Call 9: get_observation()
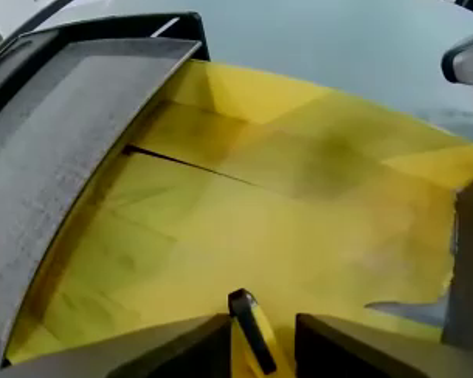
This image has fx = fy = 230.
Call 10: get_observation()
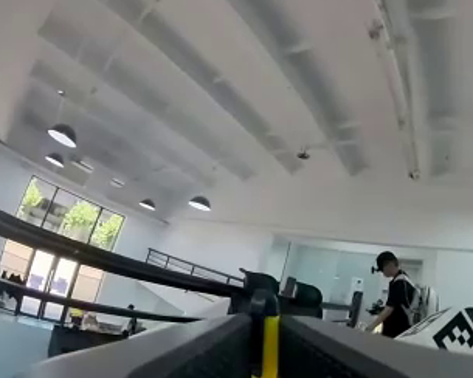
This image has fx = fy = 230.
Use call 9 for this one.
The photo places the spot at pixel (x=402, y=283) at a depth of 4.1 inches.
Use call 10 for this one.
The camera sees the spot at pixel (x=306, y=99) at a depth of 125.9 inches.
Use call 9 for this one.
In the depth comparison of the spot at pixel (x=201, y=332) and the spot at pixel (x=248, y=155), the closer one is the spot at pixel (x=201, y=332).
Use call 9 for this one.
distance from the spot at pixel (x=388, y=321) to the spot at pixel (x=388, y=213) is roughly 2.5 inches
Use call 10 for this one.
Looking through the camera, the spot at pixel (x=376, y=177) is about 166.5 inches away.
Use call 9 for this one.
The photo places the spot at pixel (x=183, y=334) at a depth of 3.1 inches.
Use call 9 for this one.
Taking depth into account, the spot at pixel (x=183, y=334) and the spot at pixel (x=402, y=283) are 4.5 inches apart.
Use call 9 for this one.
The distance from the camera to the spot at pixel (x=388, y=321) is 3.8 inches.
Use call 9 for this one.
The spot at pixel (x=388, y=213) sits 4.8 inches from the camera.
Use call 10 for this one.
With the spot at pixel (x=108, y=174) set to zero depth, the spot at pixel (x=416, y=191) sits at -112.2 inches.
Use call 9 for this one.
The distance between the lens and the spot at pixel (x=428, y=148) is 4.4 inches.
